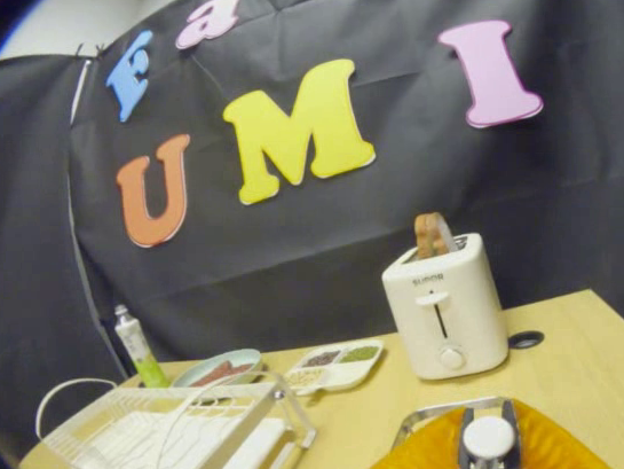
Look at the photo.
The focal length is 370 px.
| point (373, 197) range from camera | 30.6 in |
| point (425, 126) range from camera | 28.7 in |
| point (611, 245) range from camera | 22.5 in |
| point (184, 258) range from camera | 38.9 in |
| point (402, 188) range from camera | 29.6 in |
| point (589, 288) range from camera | 23.5 in |
